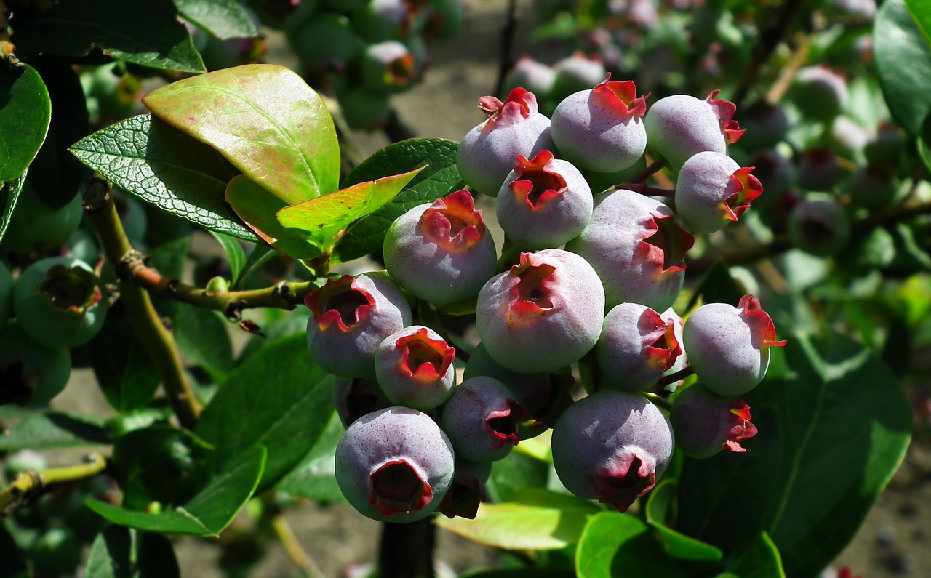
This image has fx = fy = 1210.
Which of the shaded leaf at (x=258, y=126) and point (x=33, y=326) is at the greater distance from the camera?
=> Point (x=33, y=326)
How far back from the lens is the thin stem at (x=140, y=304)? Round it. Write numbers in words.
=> Seventeen centimetres
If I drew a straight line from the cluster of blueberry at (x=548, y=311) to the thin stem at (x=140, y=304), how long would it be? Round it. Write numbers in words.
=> Seven centimetres
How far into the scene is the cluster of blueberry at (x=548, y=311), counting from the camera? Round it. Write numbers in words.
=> Twelve centimetres
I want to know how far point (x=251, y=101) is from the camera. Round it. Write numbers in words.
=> Fourteen centimetres
